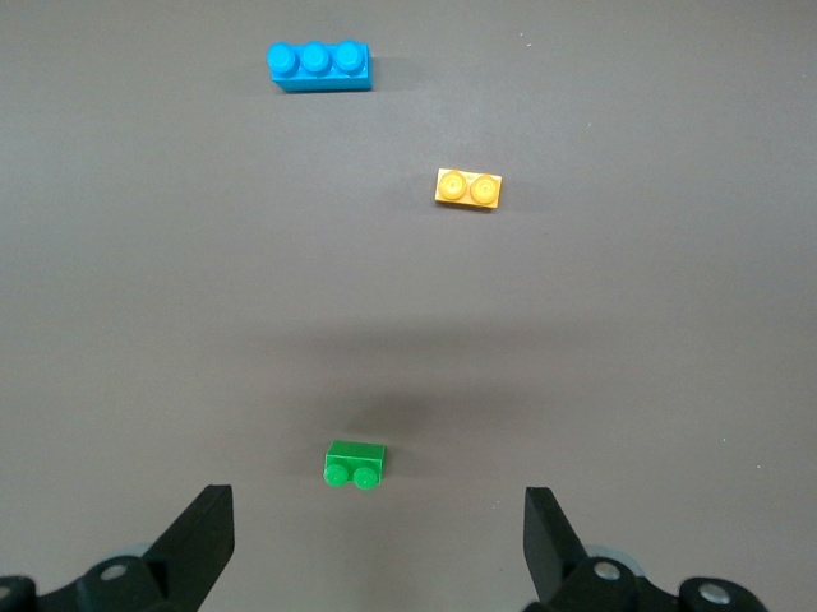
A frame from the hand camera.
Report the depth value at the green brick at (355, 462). Around 54.6 cm.
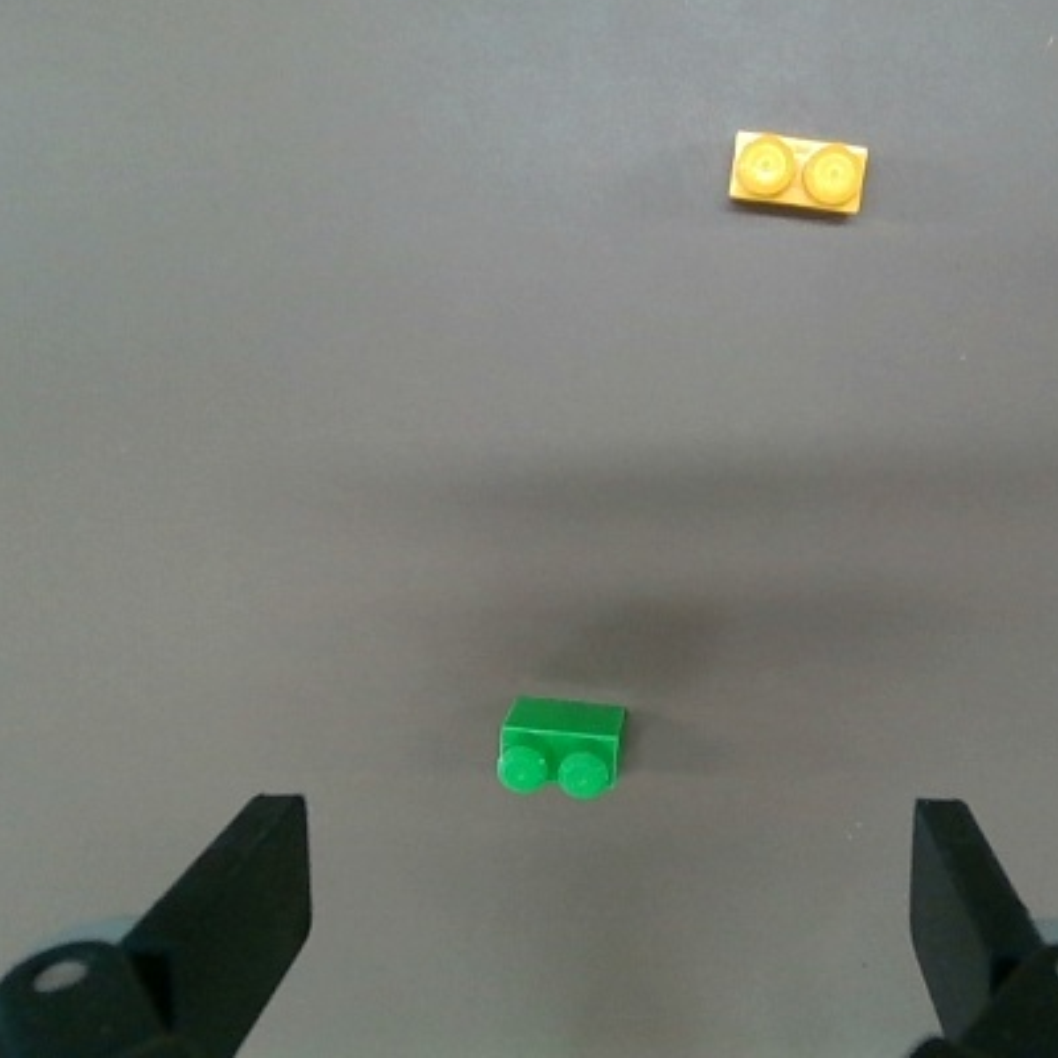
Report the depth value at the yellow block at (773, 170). Around 47.3 cm.
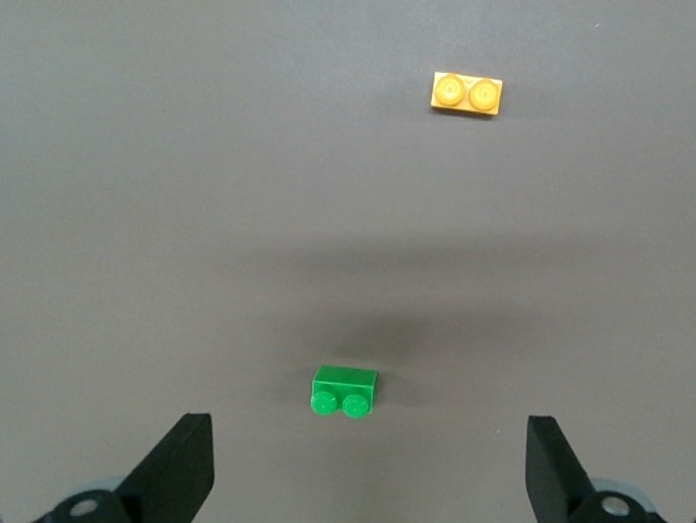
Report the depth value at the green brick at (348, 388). Around 54.7 cm.
